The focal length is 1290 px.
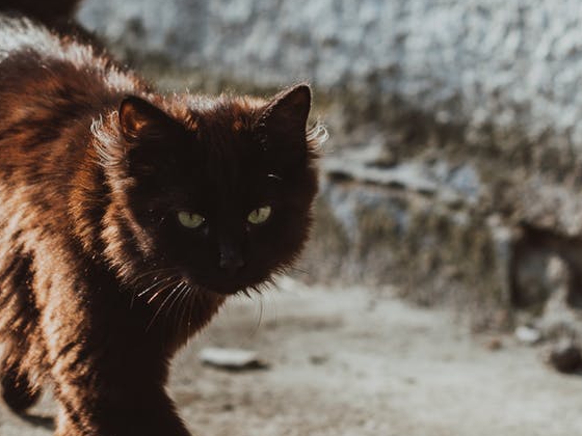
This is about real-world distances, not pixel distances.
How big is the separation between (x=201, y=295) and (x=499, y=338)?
163 cm

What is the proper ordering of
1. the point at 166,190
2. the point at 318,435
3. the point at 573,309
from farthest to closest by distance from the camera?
the point at 573,309 → the point at 318,435 → the point at 166,190

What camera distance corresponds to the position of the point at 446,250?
424cm

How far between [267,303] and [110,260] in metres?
1.84

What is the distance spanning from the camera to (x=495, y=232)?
4123mm

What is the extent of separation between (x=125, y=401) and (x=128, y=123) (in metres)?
0.55

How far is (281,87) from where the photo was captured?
4.54 m

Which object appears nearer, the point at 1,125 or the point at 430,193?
the point at 1,125

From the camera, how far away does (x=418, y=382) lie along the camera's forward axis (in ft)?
12.3

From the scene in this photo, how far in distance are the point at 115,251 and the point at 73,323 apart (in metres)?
0.17

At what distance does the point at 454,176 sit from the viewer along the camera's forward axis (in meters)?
4.24

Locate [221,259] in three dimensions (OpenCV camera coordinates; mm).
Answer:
(-135, 80, 2503)

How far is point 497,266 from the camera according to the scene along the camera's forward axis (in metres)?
4.13

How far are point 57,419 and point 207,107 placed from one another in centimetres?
76

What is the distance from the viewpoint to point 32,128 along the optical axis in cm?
282

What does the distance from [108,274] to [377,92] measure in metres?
2.04

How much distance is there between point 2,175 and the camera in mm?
2801

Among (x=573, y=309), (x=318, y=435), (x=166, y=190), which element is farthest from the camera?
(x=573, y=309)

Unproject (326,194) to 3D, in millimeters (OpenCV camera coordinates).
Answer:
(125, -81, 4480)

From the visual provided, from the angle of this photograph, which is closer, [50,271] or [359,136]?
[50,271]

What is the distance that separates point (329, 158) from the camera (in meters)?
4.50

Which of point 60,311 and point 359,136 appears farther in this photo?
point 359,136

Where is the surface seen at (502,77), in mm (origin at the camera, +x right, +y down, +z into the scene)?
(668, -445, 4089)
